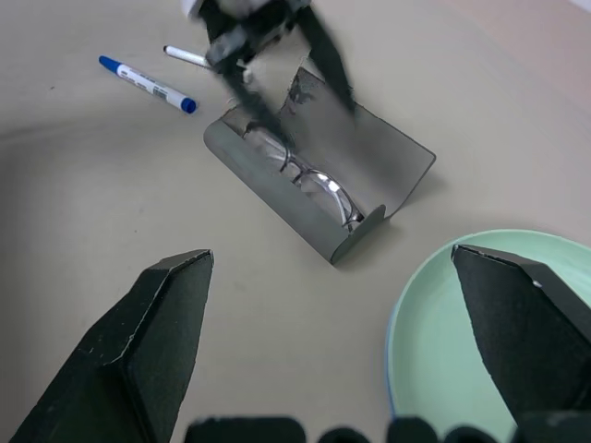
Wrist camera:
### Would you say pixel (527, 233) or pixel (128, 146) is farther from the camera?
Pixel (128, 146) is the farther one.

### Range to pixel (397, 96)? Measure in cm. Roughly is fine.
About 34 centimeters.

### Tell me the distance from the camera to pixel (267, 354). Measure in cm. Roughly is fine.
21 centimeters or so.

### Depth of pixel (498, 45) from the viewer? Measure in cm. Roughly is fine.
Looks like 40 centimeters.

### Taking depth into account, what's the distance between pixel (440, 372) and pixel (527, 233)? Measure in cm. Roughly is fine.
That's roughly 11 centimeters.

### Pick the nearer of pixel (465, 250) and pixel (440, 372).
Pixel (465, 250) is nearer.

